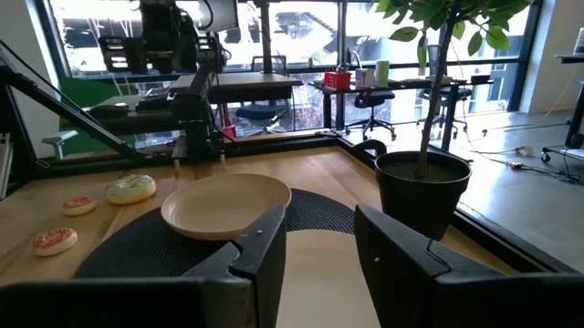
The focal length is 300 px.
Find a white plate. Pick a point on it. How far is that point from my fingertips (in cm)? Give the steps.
Where the fingertips would meet: at (325, 216), depth ≈ 10.9 cm
White plate: at (210, 210), depth ≈ 48.4 cm
Forward = object depth − fingertip depth = 48.4 − 10.9 = 37.5 cm
Right of the fingertips ≈ -15.1 cm
Down from the fingertips ≈ 5.4 cm
Straight-line distance = √(forward² + right² + down²) = √(37.5² + (-15.1)² + 5.4²) = 40.8 cm
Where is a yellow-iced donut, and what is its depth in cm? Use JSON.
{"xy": [130, 189], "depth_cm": 52.2}
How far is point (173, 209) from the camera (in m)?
0.457
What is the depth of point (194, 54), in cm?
51.7
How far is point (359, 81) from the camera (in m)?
2.444
